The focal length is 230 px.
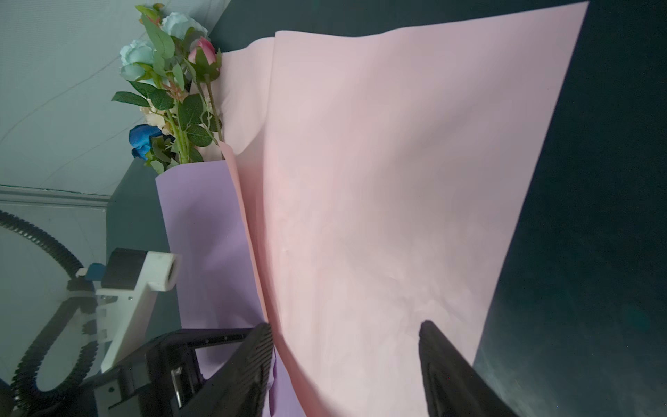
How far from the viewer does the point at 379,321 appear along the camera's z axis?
0.175 metres

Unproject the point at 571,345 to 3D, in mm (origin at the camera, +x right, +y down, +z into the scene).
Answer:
(116, 67, 117)

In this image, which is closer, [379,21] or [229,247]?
[379,21]

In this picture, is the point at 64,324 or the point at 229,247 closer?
the point at 64,324

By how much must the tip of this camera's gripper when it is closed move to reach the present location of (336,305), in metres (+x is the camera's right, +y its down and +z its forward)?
(-0.002, 0.031, 0.103)

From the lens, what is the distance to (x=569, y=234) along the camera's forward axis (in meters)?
0.121

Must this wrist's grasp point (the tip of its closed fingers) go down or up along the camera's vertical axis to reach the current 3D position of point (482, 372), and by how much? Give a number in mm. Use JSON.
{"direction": "down", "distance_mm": 43}

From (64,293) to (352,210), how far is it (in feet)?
0.783

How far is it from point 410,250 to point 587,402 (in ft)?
0.345

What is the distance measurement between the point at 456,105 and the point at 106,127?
2.393ft

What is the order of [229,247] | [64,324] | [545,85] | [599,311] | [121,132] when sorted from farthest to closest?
[121,132], [229,247], [64,324], [545,85], [599,311]

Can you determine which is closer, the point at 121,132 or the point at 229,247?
the point at 229,247

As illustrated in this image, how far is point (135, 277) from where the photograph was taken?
0.199 metres

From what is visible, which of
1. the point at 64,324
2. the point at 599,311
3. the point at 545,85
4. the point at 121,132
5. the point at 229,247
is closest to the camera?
the point at 599,311

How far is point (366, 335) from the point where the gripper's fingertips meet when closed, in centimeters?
9.8

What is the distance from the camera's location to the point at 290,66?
264 millimetres

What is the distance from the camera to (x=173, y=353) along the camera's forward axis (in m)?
0.188

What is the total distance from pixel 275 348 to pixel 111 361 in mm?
123

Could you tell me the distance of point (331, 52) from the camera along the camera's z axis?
9.03 inches

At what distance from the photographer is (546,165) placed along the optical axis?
0.424 feet

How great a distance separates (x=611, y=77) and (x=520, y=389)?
16.0 centimetres

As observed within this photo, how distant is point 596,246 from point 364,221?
0.425 ft

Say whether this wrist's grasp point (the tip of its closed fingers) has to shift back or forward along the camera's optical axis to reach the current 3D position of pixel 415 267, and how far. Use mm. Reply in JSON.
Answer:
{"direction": "forward", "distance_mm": 69}

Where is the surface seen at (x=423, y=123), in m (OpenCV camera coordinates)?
(0.061, -0.053, 0.171)

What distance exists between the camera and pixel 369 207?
0.619 feet

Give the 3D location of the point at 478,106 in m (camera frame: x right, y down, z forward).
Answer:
(0.090, -0.058, 0.151)

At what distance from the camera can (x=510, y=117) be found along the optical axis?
14.1cm
